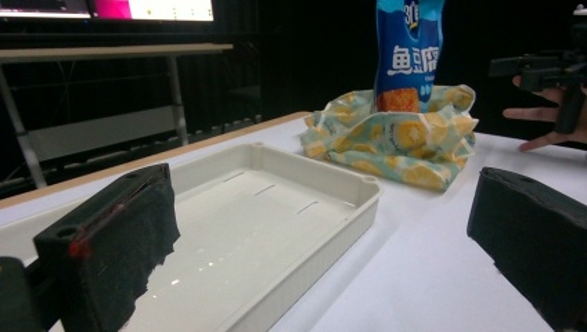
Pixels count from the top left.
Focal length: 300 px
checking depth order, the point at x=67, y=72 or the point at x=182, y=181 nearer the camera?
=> Should be the point at x=182, y=181.
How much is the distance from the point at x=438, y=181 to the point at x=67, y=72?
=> Around 171.9 cm.
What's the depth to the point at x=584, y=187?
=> About 37.9 cm.
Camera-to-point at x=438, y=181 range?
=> Depth: 35.2 cm.
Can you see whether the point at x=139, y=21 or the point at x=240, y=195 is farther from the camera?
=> It would be the point at x=139, y=21.
